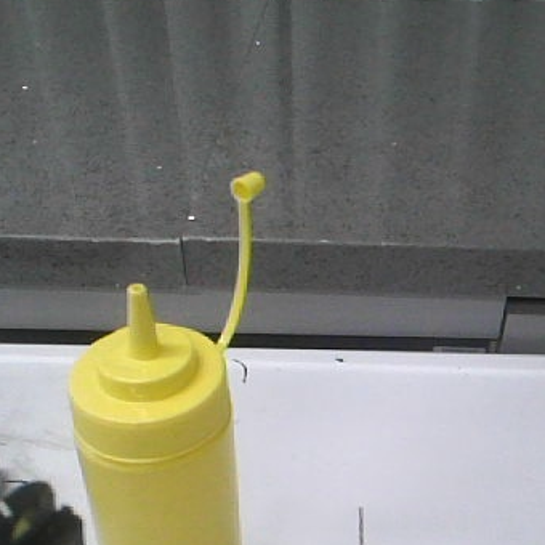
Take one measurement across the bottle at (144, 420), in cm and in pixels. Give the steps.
Physical span ≈ 6.0 cm
Edge pixels: (74, 418), (231, 424)
Span in the image = √((231 − 74)² + (424 − 418)²) = 157 px
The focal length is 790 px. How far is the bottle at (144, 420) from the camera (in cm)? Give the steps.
Distance from the camera = focal length × physical span / span in the image = 790 × 6.0 / 157 = 30.2 cm
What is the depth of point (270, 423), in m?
0.52
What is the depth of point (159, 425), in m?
0.29
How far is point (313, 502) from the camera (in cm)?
46.3
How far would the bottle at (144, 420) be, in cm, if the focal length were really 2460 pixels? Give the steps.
Distance from the camera = focal length × physical span / span in the image = 2460 × 6.0 / 157 = 94.0 cm
